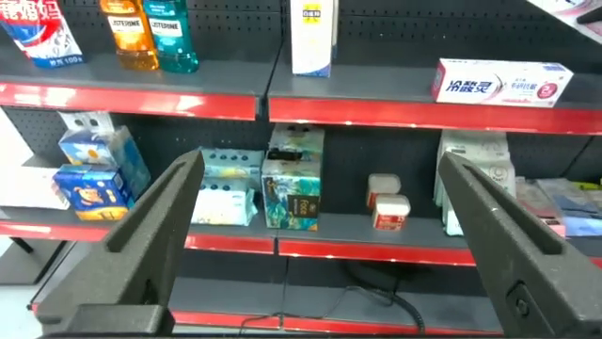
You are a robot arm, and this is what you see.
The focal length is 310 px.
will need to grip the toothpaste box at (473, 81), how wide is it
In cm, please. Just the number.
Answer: 6.8
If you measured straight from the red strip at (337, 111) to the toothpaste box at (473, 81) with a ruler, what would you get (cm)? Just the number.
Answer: 21.8
